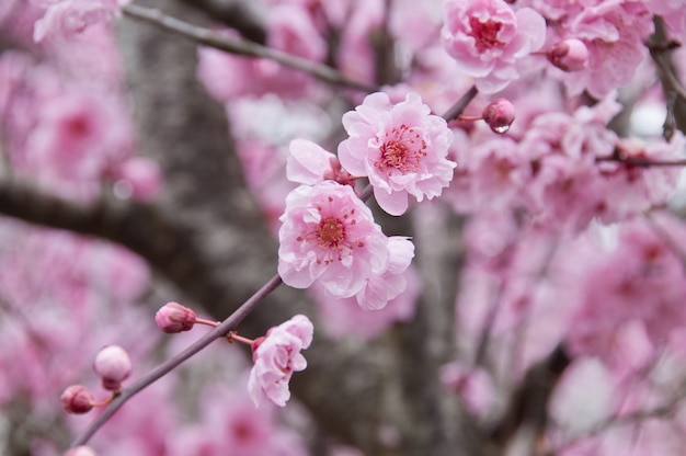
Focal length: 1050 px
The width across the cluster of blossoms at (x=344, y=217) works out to 1.5in.
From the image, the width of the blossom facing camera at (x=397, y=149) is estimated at 1.2in.
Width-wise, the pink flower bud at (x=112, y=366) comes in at 0.4in.
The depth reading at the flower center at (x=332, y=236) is 10.3in.
